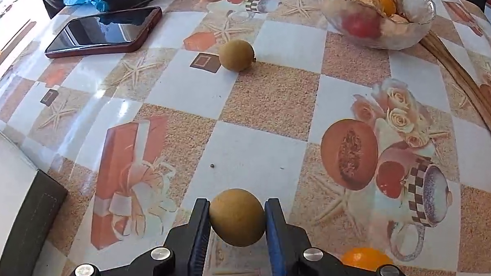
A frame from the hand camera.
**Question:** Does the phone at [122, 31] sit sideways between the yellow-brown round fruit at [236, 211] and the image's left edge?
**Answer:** yes

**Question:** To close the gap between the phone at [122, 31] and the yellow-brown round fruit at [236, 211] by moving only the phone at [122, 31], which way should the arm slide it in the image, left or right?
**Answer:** right

